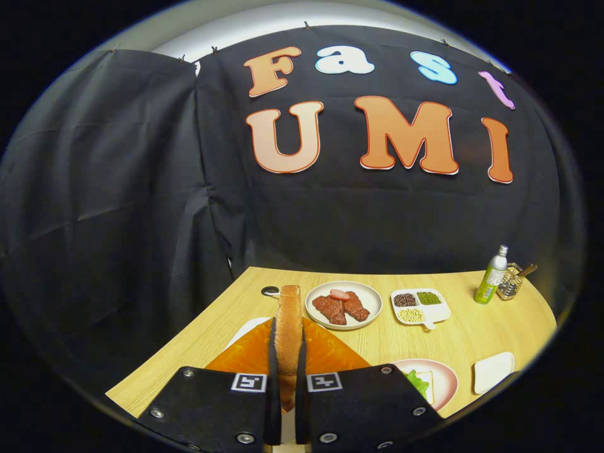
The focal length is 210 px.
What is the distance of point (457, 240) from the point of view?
25.22 inches

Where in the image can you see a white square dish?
[492,371]

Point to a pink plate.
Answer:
(443, 381)

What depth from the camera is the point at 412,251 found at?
71.6 cm

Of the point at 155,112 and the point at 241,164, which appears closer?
the point at 155,112

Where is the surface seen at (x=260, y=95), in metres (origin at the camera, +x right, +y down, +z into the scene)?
(-0.163, -0.650, 0.705)

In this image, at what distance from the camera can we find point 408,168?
0.633m

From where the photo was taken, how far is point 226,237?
897mm

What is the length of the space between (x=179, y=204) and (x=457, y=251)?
1.131 m

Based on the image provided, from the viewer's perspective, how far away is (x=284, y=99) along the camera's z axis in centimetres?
68.1

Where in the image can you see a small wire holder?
[510, 283]

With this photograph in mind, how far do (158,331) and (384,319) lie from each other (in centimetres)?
82.0

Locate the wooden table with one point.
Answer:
(445,342)

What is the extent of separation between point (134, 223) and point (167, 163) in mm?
296

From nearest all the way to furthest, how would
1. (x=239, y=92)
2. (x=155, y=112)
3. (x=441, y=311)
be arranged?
(x=441, y=311) < (x=155, y=112) < (x=239, y=92)

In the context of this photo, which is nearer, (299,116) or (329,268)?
(299,116)

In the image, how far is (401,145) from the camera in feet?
1.995

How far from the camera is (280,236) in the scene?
0.891 metres

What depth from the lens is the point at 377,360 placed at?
1.020 ft

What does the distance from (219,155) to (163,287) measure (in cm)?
68.8

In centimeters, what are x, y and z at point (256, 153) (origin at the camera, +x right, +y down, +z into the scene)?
(-18.5, -35.3, 79.8)
